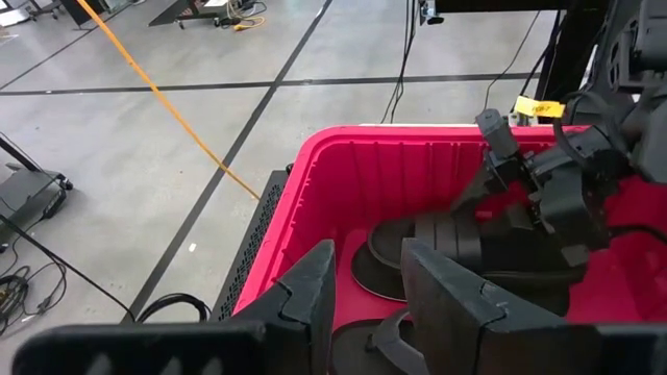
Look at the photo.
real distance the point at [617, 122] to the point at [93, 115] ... 133.6 inches
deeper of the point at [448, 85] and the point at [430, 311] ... The point at [448, 85]
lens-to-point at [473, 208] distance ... 16.7 inches
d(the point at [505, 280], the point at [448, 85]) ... 82.3 inches
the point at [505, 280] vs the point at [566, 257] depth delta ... 2.7 inches
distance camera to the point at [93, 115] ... 108.6 inches
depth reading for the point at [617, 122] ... 10.8 inches
